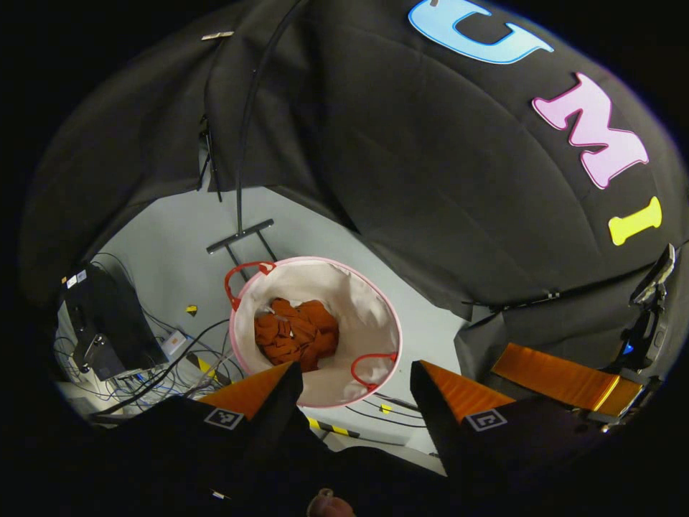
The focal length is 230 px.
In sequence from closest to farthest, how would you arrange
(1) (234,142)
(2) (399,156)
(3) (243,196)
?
(2) (399,156), (1) (234,142), (3) (243,196)

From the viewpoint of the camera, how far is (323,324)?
2.779 ft

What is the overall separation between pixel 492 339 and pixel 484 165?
1067 millimetres

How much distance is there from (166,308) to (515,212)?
4.391 ft

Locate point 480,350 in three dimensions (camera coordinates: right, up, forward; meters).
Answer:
(0.768, -0.593, 1.042)

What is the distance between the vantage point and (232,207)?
3.292 ft

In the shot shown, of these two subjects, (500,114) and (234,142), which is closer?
(500,114)

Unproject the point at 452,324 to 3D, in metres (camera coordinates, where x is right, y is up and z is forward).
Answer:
(0.625, -0.434, 1.178)

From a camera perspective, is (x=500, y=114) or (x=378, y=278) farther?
(x=378, y=278)

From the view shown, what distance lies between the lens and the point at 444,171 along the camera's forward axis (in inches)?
22.49

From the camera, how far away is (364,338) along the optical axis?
0.637 m

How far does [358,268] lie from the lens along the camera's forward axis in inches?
43.34

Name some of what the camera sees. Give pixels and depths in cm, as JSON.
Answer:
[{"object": "white laundry hamper", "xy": [358, 316], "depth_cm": 66.1}, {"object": "clothes rack", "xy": [241, 233], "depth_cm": 93.7}, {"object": "orange knitted garment", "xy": [292, 332], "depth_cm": 79.5}]

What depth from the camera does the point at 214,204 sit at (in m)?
0.976

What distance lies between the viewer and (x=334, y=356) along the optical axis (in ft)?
2.565

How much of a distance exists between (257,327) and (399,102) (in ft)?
3.001

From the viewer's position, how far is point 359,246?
1.150 metres

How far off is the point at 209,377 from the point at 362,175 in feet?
3.396
